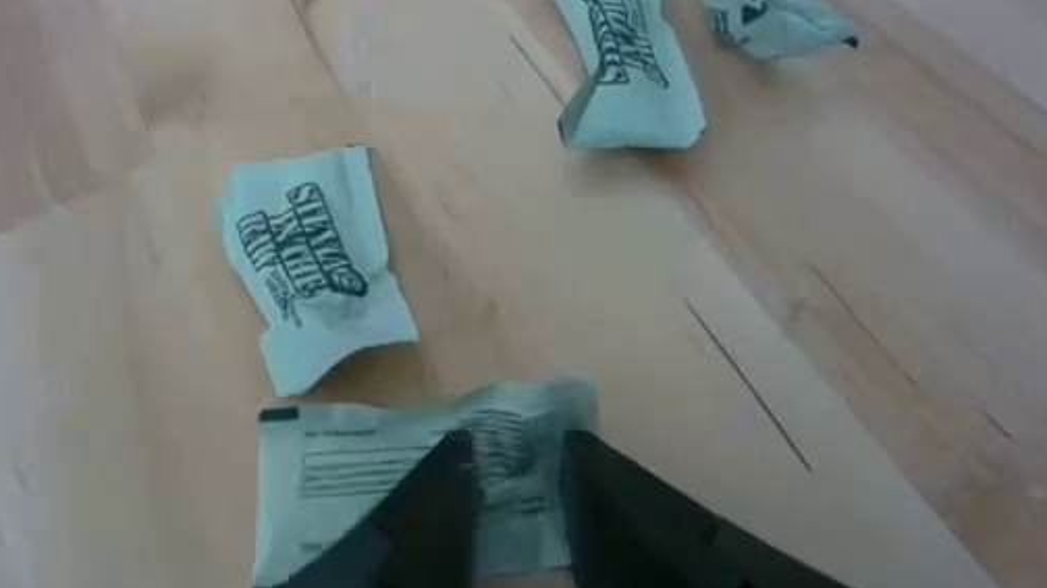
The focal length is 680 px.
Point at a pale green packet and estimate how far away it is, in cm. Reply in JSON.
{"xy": [771, 15], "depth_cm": 13.1}
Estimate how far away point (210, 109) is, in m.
0.145
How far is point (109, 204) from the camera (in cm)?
13.7
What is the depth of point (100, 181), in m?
0.140
